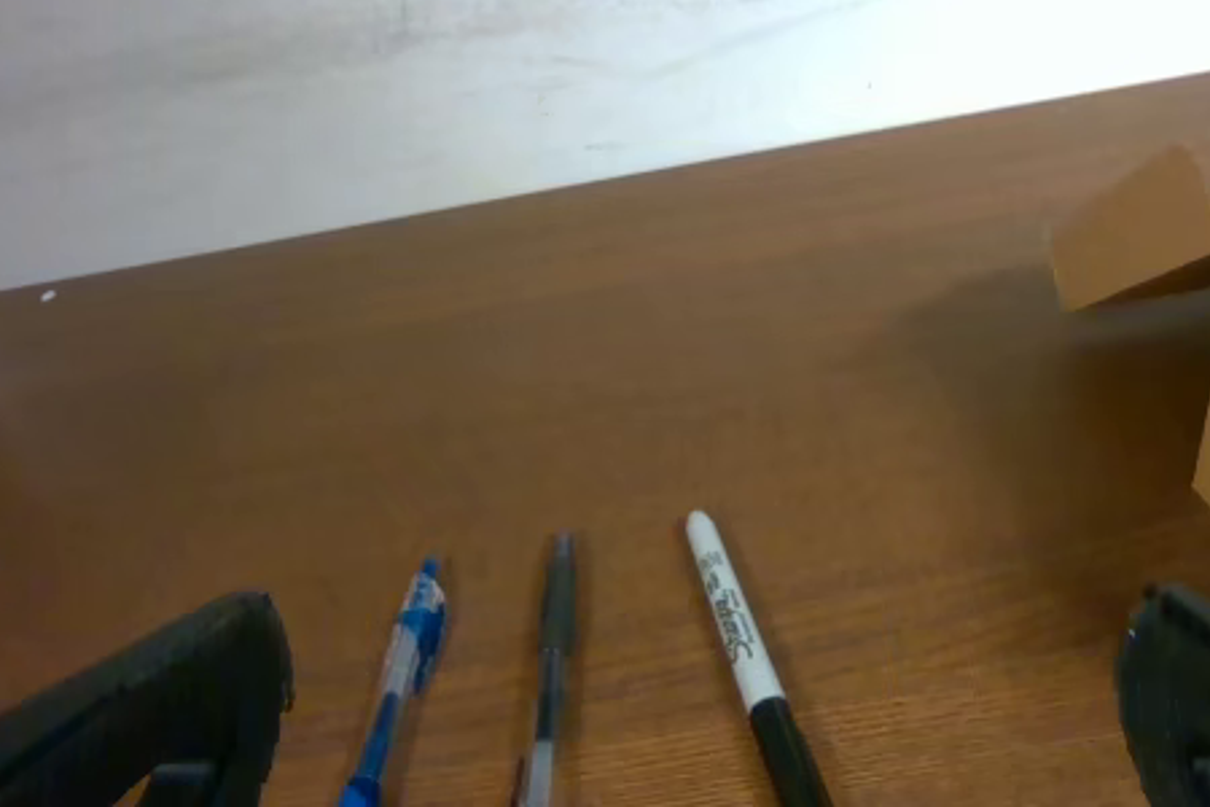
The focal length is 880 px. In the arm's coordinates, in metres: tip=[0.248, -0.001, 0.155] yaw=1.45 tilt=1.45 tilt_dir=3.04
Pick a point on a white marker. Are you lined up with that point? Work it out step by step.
White marker: at (783, 751)
Going straight down, the gripper lands: below the picture
Gap right in the picture ≈ -0.003 m
Gap up in the picture ≈ 0.079 m
Picture right, in the arm's axes = (cos(yaw), sin(yaw)) = (cos(1.45), sin(1.45)) = (0.121, 0.993)
Picture up, in the arm's axes = (-sin(yaw), cos(yaw)) = (-0.993, 0.121)
Move = gap right * picture right + gap up * picture up = -0.003 * (0.121, 0.993) + 0.079 * (-0.993, 0.121) = (-0.079, 0.007) m
Target = tip + move = (0.248, -0.001) + (-0.079, 0.007) = (0.169, 0.006) m
Distance to move = sqrt((-0.079)^2 + 0.007^2) = 0.079 m
Lined up (within 0.02 m)? 0.079 >= 0.02, so no
